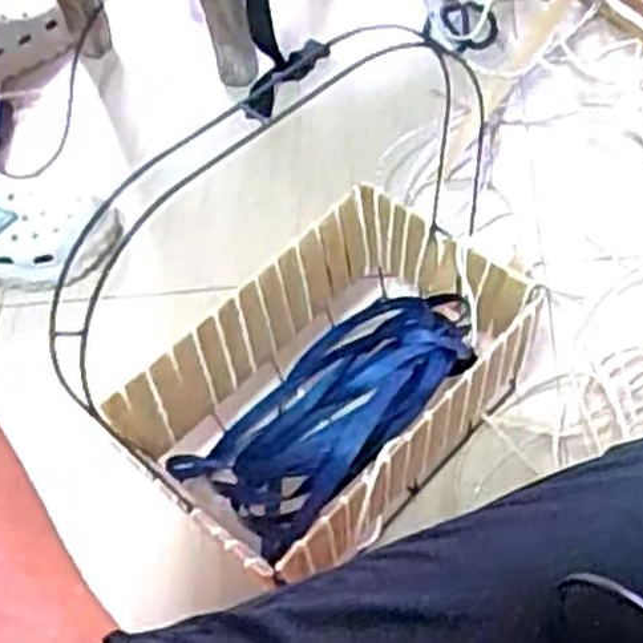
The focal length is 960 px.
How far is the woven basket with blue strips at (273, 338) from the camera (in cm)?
87.9
